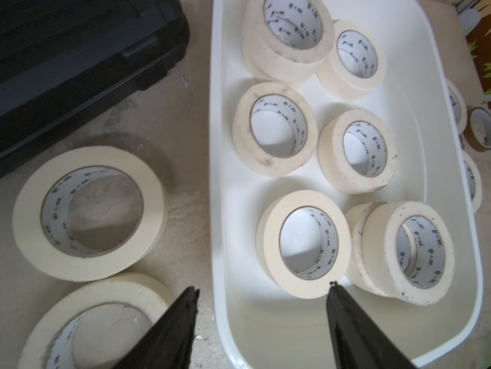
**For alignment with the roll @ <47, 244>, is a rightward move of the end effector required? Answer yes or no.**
No.

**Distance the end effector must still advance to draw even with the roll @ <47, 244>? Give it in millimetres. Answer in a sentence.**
Projected onto the approach axis, the distance from the fingertips to the roll @ <47, 244> comes to 74 mm.

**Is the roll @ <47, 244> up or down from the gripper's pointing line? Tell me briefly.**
Move the gripper down.

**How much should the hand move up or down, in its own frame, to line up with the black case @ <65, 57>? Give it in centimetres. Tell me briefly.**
It's 9.7 cm up in the gripper's frame.

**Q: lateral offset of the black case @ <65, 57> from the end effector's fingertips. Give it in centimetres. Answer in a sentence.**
The arm's lateral step to align the jaws with the black case @ <65, 57> is 17.1 cm left.

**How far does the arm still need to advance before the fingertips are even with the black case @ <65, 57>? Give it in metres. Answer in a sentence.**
Counting only the direction the gripper points, the black case @ <65, 57> is ahead of the jaw tips by 0.138 m.

